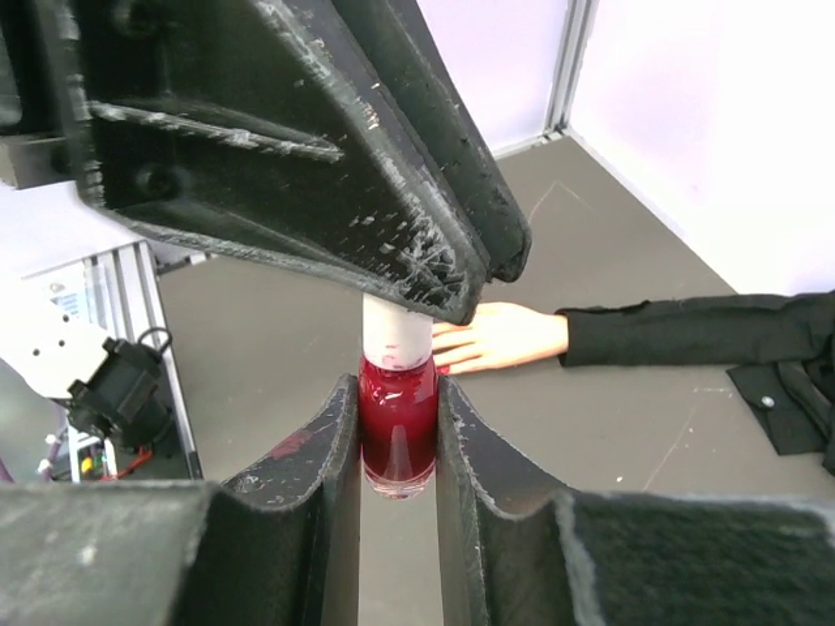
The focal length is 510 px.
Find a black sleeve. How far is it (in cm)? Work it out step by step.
Position in the image: (726, 329)
Endpoints: (695, 298), (698, 362)
Size in pixels = √((698 - 695)² + (362 - 298)²) = 64 px
Real size ≈ 7.9 cm
Depth = focal length · real size / size in pixels = 510 · 7.9 / 64 = 63.0 cm
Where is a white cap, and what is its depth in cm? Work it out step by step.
Position in the image: (395, 333)
Endpoints: (363, 332), (431, 332)
Size in pixels = 431 - 363 = 68 px
Real size ≈ 1.5 cm
Depth = focal length · real size / size in pixels = 510 · 1.5 / 68 = 11.2 cm
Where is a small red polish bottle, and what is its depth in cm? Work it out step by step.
Position in the image: (398, 377)
Endpoints: (359, 397), (437, 397)
Size in pixels = 437 - 359 = 78 px
Real size ≈ 1.9 cm
Depth = focal length · real size / size in pixels = 510 · 1.9 / 78 = 12.4 cm
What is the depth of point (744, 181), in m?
0.652
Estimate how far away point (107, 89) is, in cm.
9.4
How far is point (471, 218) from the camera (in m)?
0.101
